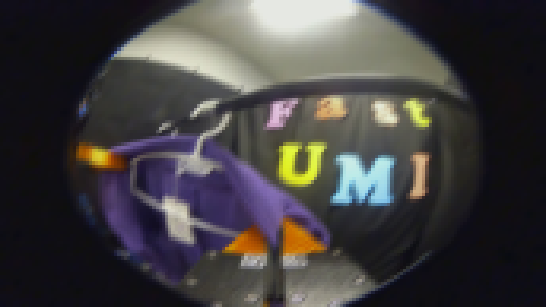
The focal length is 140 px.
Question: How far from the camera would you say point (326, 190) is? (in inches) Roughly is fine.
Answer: 27 inches

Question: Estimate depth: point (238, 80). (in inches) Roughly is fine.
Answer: 62 inches

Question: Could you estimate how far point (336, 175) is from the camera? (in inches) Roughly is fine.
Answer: 27 inches

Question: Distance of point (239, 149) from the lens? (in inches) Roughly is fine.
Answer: 44 inches

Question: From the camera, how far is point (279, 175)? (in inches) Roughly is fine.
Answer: 36 inches

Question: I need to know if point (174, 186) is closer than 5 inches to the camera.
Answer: Nope

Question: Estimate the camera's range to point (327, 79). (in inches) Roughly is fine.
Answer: 3 inches

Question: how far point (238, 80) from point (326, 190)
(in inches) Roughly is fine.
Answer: 72 inches

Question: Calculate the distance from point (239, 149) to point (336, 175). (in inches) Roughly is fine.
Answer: 31 inches

